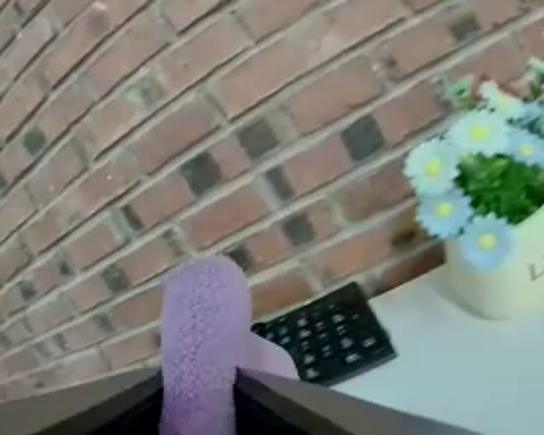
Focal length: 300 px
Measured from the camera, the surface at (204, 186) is 14 inches away.
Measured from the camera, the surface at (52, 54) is 12 inches away.
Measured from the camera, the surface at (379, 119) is 13 inches away.
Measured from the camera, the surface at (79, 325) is 16 inches away.
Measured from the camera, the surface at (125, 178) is 14 inches away.
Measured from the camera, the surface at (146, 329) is 16 inches away.
